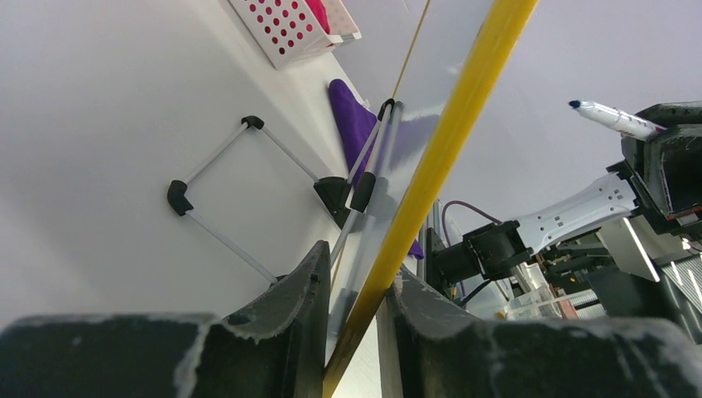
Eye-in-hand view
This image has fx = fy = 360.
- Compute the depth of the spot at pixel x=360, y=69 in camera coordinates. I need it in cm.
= 78.1
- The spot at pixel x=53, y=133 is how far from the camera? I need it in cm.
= 19.4
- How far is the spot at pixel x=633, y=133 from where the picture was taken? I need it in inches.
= 7.2
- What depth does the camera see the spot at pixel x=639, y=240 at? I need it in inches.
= 40.8
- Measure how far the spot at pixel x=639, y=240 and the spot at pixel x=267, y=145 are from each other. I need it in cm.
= 115.2
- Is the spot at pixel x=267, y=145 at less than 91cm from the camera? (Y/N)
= Y.
